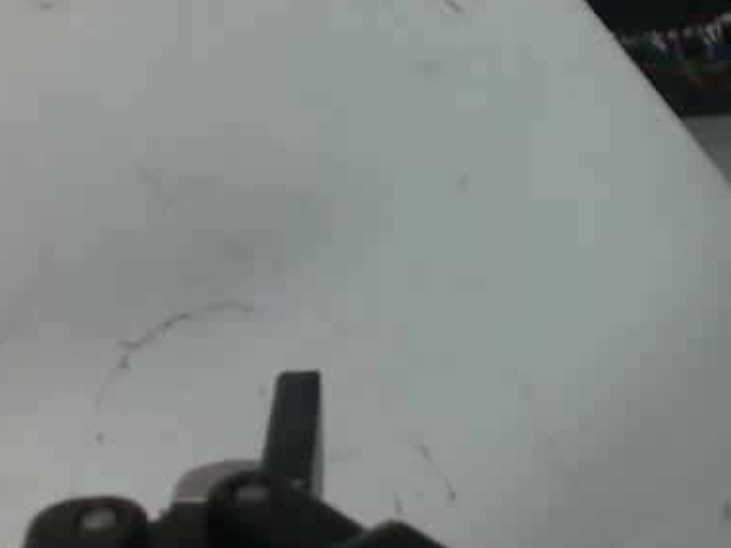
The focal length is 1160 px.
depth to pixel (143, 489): 0.431 m.
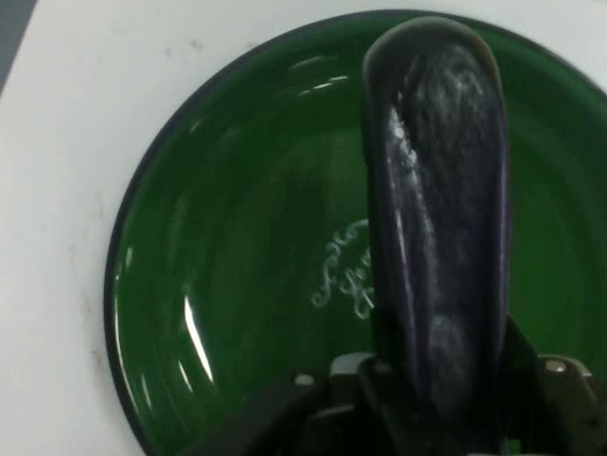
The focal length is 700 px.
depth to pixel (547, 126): 0.285 m.
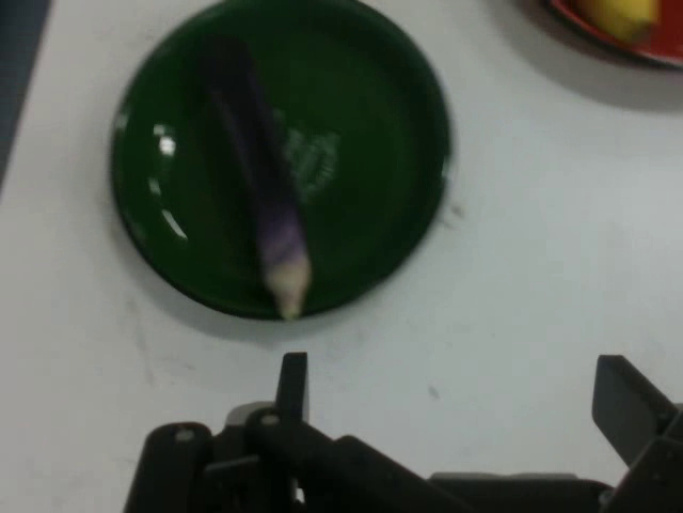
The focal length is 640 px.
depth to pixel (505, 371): 0.397 m.
